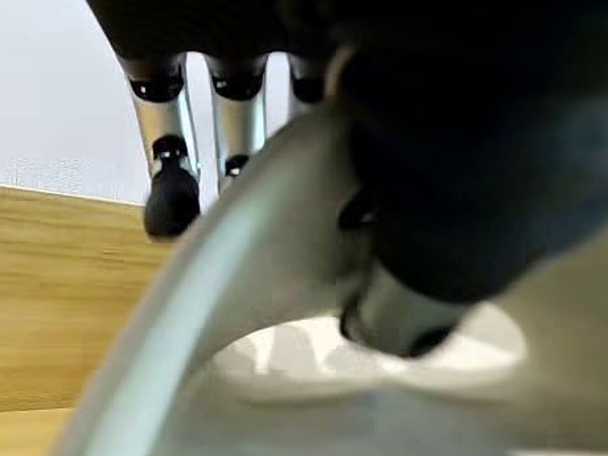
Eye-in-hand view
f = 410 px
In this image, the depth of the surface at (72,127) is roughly 6.3 in.
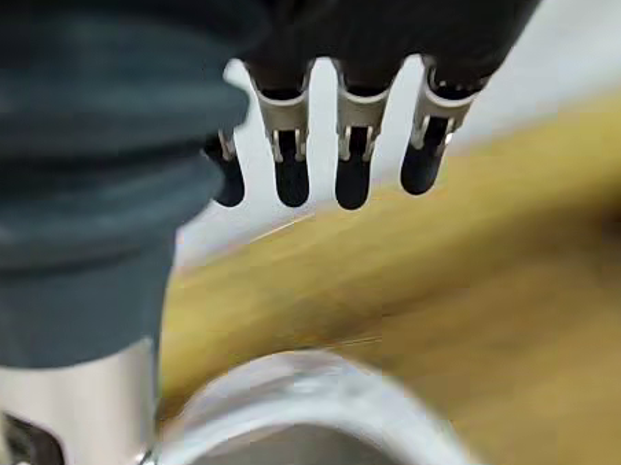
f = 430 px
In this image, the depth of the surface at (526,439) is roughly 6.7 in.
